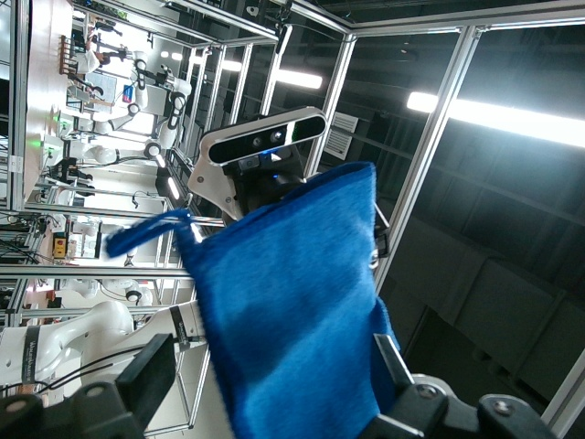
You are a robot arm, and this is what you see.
(1) Is the spot at (530, 26) more distant from the camera than 0.45 meters? Write 1 for yes and 0 for no.
Solution: 1
(2) Can you tell how far the spot at (368, 372) is from the camera?
Solution: 0.161 meters
(3) Where along the depth axis is the spot at (312, 242), counting from the camera?
Solution: 0.133 meters
